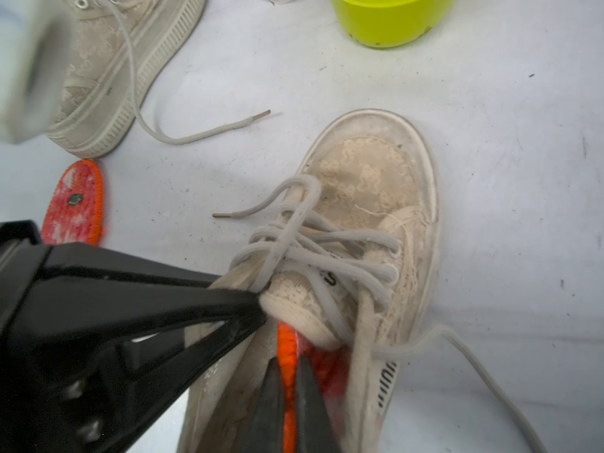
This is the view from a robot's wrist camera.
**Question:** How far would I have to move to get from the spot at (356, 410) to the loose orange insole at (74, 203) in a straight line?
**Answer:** 31.0 centimetres

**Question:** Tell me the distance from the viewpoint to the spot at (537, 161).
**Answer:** 17.6 centimetres

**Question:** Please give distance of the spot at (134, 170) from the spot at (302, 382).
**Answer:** 26.7 centimetres

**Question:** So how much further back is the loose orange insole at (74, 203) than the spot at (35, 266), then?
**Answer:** 17.1 centimetres

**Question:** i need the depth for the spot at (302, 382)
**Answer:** 7.9 centimetres

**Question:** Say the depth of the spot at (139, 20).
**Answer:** 24.2 centimetres

